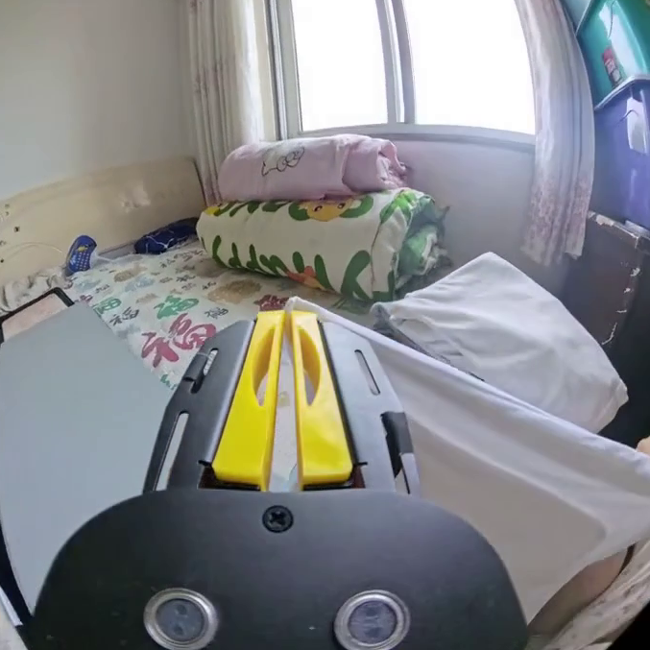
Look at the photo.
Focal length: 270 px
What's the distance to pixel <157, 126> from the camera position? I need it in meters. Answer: Roughly 2.817 meters
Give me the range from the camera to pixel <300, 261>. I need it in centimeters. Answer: Roughly 170.2 centimeters
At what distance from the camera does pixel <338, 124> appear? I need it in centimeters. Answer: Roughly 266.6 centimeters
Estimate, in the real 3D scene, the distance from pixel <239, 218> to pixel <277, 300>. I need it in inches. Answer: Roughly 32.5 inches
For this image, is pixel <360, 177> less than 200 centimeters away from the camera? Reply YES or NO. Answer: YES
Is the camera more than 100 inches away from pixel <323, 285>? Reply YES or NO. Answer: NO
